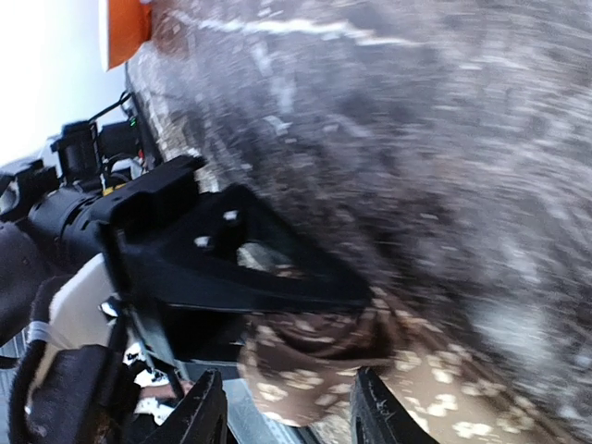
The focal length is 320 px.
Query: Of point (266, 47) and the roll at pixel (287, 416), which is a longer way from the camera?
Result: point (266, 47)
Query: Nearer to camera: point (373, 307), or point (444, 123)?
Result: Pretty sure it's point (444, 123).
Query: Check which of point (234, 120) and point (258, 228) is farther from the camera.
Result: point (234, 120)
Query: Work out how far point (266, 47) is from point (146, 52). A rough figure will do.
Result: 31 centimetres
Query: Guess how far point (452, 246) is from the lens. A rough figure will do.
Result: Depth: 9 centimetres.
